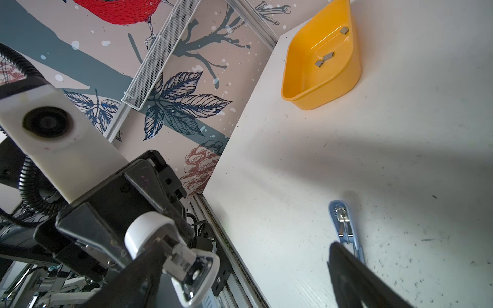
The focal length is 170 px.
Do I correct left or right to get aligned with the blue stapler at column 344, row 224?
Right, as far as I can tell.
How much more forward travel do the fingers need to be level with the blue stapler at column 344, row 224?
Approximately 10.9 cm.
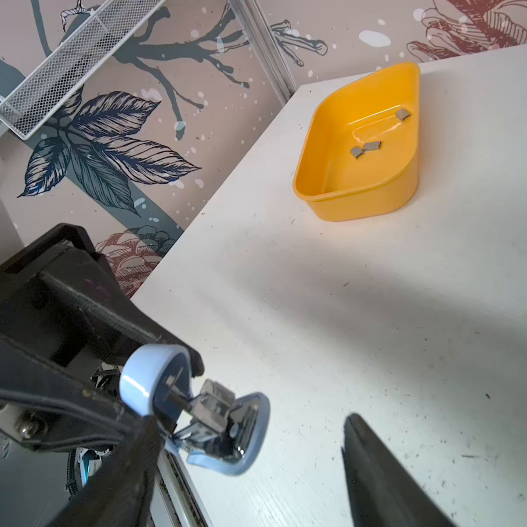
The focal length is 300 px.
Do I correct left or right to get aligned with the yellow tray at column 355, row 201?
Right, as far as I can tell.
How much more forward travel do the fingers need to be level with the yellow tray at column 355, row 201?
Approximately 30.6 cm.
